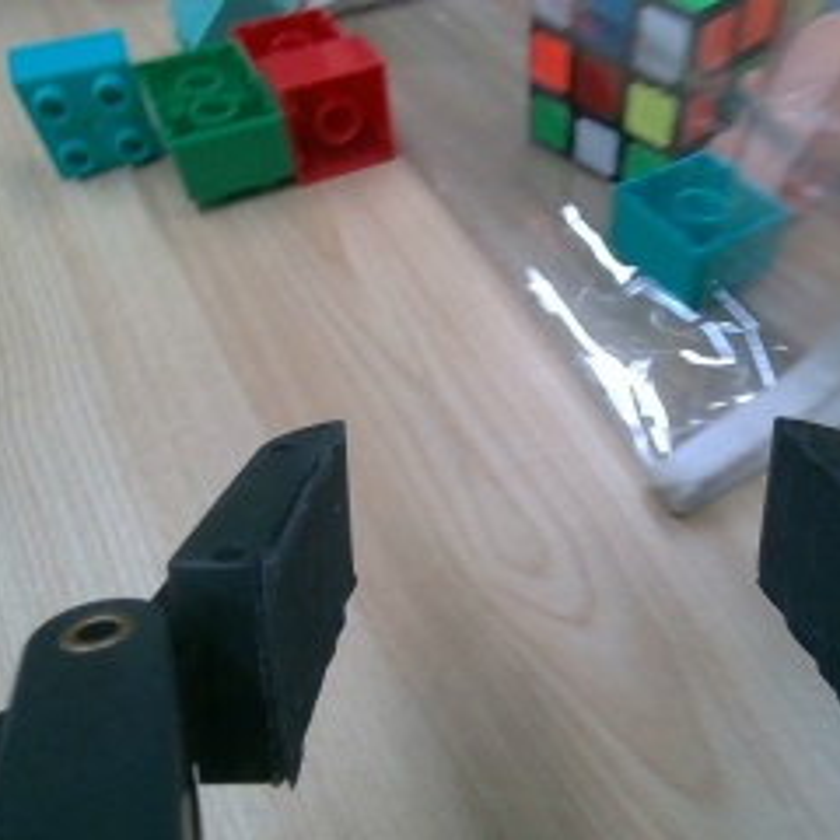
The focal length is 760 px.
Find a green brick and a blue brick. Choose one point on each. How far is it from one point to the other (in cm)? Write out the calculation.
Green brick: at (218, 113), depth ≈ 21.9 cm
Blue brick: at (75, 78), depth ≈ 21.1 cm
Gap across the image ≈ 3.8 cm
Depth gap = 21.9 - 21.1 = 0.8 cm
Total distance = sqrt(gap across the image^2 + depth gap^2) = sqrt(3.8^2 + 0.8^2) = 3.9 cm
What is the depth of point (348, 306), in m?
0.199
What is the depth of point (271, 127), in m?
0.210
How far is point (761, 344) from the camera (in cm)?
19.2
